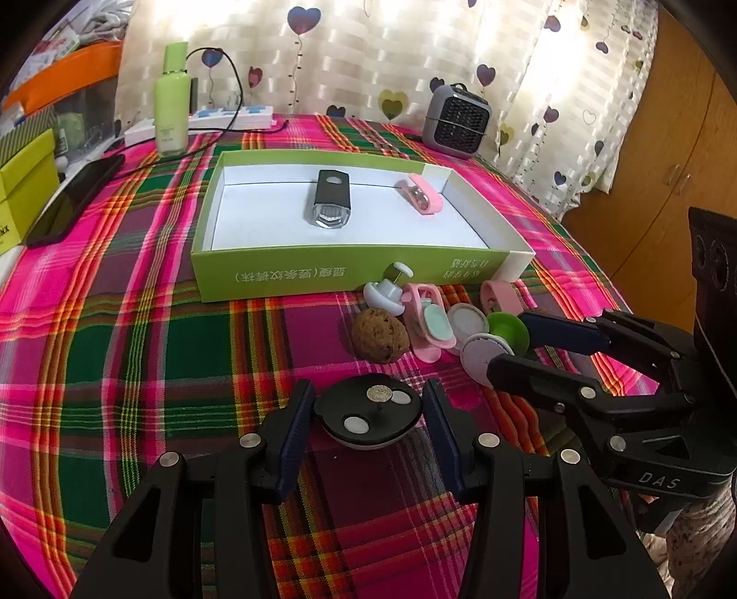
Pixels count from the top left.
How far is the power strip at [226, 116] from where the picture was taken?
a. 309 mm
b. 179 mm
a
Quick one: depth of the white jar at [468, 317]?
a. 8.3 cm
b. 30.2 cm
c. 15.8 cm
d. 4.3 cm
c
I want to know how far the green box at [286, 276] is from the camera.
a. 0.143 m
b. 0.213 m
a
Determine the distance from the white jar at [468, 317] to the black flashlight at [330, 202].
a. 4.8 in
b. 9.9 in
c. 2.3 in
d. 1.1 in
a
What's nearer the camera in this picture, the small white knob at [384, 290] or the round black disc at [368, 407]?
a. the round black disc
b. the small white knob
a
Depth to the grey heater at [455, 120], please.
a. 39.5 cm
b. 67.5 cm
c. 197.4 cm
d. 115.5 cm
a
